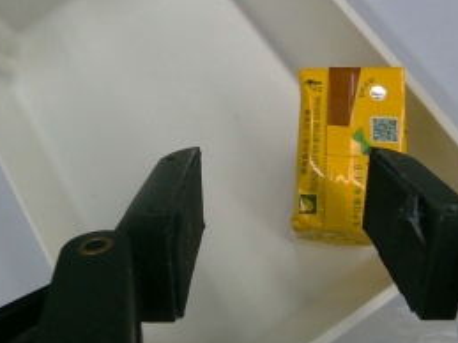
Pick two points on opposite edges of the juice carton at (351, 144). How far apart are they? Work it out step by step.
Actual size ≈ 6.3 cm
Opposite edges: (347, 242), (355, 67)
Size in pixels = sqrt((355 - 347)^2 + (242 - 67)^2) = 175 px
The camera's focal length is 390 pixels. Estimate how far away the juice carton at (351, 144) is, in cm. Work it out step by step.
Depth = focal length * actual size / size in pixels = 390 * 6.3 / 175 = 14.0 cm
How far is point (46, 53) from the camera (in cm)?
27.9
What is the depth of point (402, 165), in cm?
9.1
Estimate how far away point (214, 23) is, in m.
0.273
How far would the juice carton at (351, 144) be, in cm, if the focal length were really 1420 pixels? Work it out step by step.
Depth = focal length * actual size / size in pixels = 1420 * 6.3 / 175 = 51.1 cm
